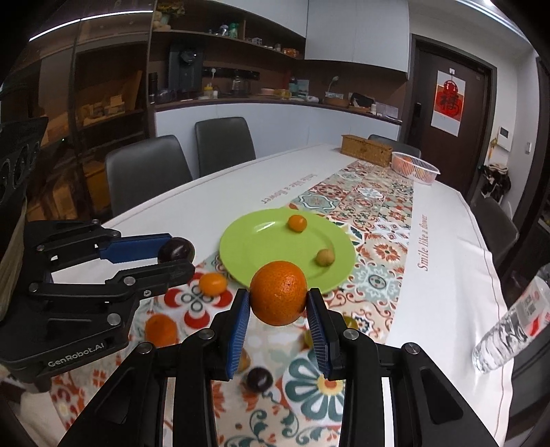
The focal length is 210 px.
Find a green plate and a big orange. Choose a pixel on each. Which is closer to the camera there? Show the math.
Green plate: pixel (260, 238), depth: about 37.4 cm
Big orange: pixel (277, 286), depth: about 11.2 cm
Depths: 11.2 < 37.4
Closer to the camera: big orange
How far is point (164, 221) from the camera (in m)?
0.411
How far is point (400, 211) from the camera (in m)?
0.519
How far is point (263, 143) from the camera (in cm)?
148.0
